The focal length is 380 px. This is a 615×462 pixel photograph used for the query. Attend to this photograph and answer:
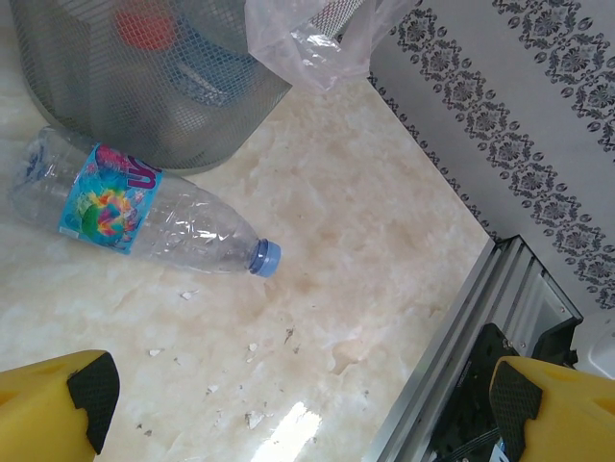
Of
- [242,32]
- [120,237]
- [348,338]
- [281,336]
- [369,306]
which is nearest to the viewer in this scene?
[242,32]

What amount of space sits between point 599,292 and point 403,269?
1.276ft

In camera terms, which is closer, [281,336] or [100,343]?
[100,343]

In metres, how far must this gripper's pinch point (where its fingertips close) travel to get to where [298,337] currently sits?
0.270

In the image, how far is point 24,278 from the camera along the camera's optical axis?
0.866 ft

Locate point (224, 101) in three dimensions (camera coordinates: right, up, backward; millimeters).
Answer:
(-56, 97, -276)

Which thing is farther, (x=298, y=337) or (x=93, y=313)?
(x=298, y=337)

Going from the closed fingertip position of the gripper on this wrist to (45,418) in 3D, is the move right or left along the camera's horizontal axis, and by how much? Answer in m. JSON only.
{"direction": "left", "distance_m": 0.048}

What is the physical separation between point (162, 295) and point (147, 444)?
10.8 cm

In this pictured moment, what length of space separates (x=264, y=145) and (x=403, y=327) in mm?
259

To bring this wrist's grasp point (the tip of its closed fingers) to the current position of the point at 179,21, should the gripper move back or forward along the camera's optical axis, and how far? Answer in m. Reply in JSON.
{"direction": "forward", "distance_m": 0.108}

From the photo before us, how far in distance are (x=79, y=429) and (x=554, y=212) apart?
68.3 cm

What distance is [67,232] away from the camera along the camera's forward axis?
257 millimetres

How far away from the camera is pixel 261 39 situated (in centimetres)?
18.8

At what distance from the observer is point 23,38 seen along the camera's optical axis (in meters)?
0.252

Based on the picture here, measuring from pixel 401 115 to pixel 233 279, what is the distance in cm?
47.5

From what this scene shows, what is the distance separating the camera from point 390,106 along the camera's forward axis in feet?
2.211

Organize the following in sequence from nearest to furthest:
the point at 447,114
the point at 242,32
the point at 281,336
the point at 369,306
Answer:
1. the point at 242,32
2. the point at 281,336
3. the point at 369,306
4. the point at 447,114

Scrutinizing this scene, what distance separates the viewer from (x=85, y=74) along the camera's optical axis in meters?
0.247

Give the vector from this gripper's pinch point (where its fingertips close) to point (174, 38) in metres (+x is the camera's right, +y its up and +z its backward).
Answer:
(-0.073, 0.146, -0.120)

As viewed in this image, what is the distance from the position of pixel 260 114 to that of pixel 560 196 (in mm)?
500

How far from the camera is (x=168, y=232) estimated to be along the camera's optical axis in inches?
10.79

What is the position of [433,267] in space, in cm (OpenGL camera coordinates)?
(17.5, -4.3, -49.8)

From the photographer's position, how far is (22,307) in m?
0.257

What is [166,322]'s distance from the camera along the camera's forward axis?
301 mm

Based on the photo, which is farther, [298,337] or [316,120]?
[316,120]

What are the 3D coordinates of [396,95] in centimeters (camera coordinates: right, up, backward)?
(16.6, 24.1, -65.7)
